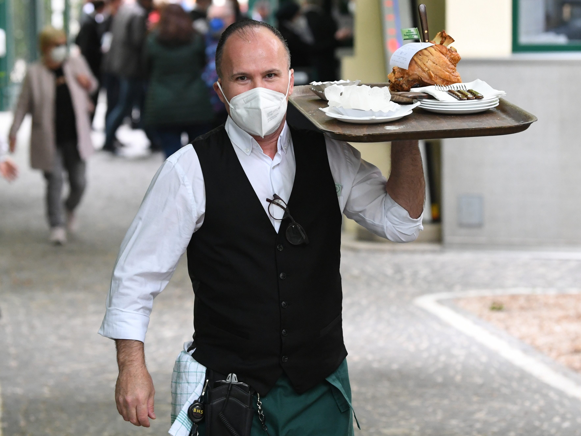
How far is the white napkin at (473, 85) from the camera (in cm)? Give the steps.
Edge pixels: (410, 89), (505, 94)
True span ~ 27.4 cm
Apparent span = sqrt((505 - 410)**2 + (94 - 89)**2) = 95 px
Focal length ~ 1700 px
Depth = focal length * true span / apparent span = 1700 * 27.4 / 95 = 490.3 cm
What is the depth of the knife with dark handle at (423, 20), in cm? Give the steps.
Edge pixels: (421, 3), (426, 42)
True span ~ 12.5 cm
Apparent span = sqrt((426 - 421)**2 + (42 - 3)**2) = 39 px
Depth = focal length * true span / apparent span = 1700 * 12.5 / 39 = 544.9 cm
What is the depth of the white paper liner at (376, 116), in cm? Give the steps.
Edge pixels: (320, 109), (420, 103)
True span ~ 26.6 cm
Apparent span = sqrt((420 - 320)**2 + (109 - 103)**2) = 100 px
Depth = focal length * true span / apparent span = 1700 * 26.6 / 100 = 452.2 cm
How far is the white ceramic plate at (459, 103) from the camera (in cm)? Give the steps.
Edge pixels: (419, 105), (498, 102)
True span ~ 21.4 cm
Apparent span = sqrt((498 - 419)**2 + (105 - 102)**2) = 79 px
Depth = focal length * true span / apparent span = 1700 * 21.4 / 79 = 460.5 cm
